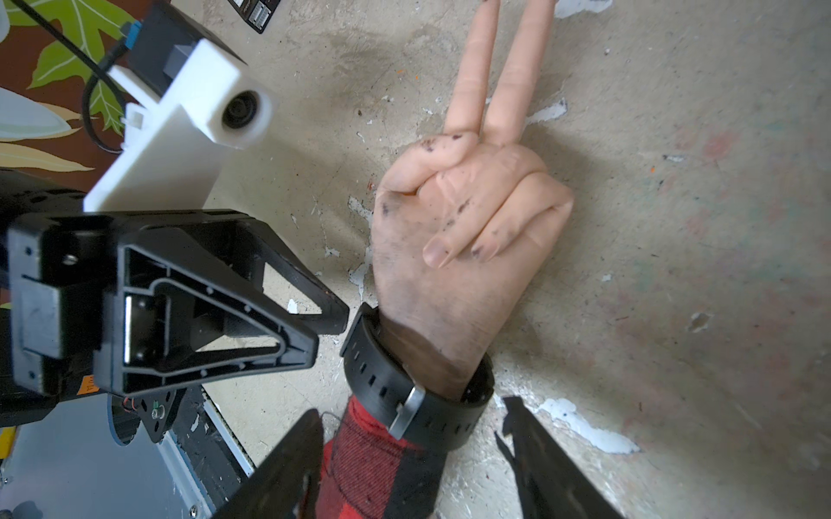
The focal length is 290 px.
How far must the end effector move forward until its tips are level with the red-and-black plaid sleeve located at <382, 476>? Reply in plain English.

I'd say 0.8 cm.

How far must the end effector move forward until its tips are level with the black watch located at <420, 417>? Reply in plain English.

I'd say 1.3 cm.

Check whether the end effector's approach axis comes within 2.6 cm of the red-and-black plaid sleeve located at <382, 476>. Answer yes or no.

no

How far across, left or right, is the black watch located at <420, 417> from the jaws? Reply in plain English.

0.2 cm to the right to line up with the black watch located at <420, 417>.

